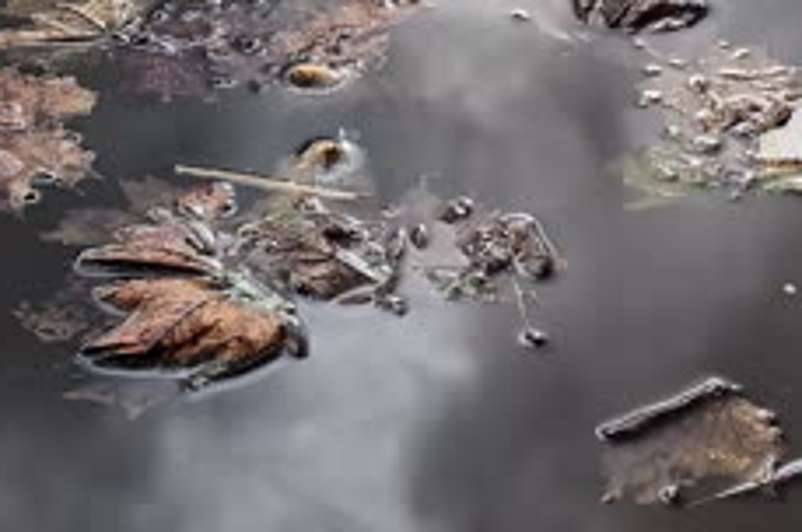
**Question:** is the thin branch at (267, 183) thinner than 0.02 meters across
Answer in JSON.
**Answer:** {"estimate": true}

**Question:** Tell me how long the thin branch at (267, 183) is, end to end. In metres, please. Answer in JSON.
**Answer:** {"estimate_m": 0.09}

**Question:** the depth at the thin branch at (267, 183)? In metres, please. Answer in JSON.
**Answer:** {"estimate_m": 1.28}

